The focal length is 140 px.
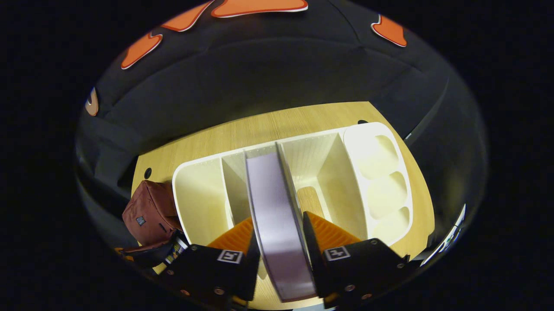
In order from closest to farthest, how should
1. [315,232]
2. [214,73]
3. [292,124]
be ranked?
[315,232] < [214,73] < [292,124]

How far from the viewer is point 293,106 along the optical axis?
437 millimetres

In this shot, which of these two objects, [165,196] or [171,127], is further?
[171,127]

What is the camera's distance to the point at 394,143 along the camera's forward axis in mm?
167

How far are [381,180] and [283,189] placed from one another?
0.16 m

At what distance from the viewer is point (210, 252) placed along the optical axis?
0.06m

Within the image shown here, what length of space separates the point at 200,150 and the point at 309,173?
13.52 inches

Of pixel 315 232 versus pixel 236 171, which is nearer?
pixel 315 232

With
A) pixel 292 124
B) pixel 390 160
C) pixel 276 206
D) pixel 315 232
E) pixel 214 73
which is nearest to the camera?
pixel 315 232

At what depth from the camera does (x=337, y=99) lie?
43.8 centimetres

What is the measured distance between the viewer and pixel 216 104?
1.104ft

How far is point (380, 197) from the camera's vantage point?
0.16 metres

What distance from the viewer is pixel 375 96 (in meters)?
0.42

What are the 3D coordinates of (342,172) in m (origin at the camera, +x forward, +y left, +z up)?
(0.193, -0.097, -0.023)

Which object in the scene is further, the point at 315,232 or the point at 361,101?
the point at 361,101

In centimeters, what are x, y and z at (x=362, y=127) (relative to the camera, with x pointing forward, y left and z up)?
(17.8, -12.8, 5.4)

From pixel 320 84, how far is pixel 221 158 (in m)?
0.36

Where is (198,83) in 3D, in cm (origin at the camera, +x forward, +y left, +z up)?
(23.9, 18.8, 20.1)

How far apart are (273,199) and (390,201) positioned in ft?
0.59

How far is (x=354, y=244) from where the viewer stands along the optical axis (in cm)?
6.5

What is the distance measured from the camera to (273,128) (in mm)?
419

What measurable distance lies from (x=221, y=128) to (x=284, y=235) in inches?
17.02

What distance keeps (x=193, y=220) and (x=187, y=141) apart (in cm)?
36.2
